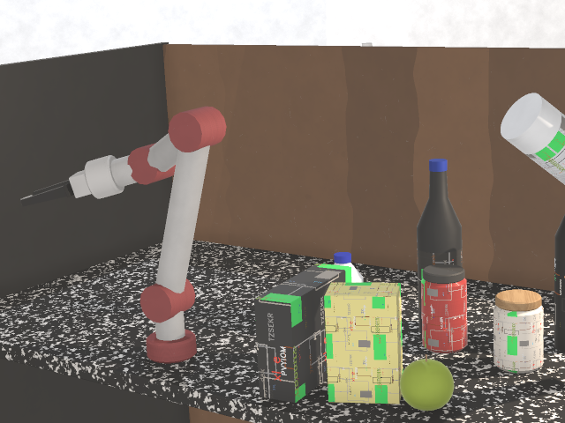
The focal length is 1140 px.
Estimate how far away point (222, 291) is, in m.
2.261
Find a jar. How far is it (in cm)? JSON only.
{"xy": [444, 308], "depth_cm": 183.4}
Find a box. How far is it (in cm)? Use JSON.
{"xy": [364, 342], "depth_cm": 164.9}
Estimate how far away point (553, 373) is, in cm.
175.1
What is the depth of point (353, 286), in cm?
168.0
